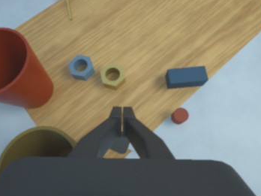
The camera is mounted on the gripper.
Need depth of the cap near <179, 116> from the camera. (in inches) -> around 9.0 inches
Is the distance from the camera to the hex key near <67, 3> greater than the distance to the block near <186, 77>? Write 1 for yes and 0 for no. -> 1
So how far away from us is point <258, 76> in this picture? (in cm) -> around 26.6 centimeters
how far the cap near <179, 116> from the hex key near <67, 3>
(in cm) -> around 26.4 centimeters
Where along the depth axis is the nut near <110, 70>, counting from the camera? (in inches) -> around 10.2 inches
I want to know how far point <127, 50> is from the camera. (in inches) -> around 11.0 inches
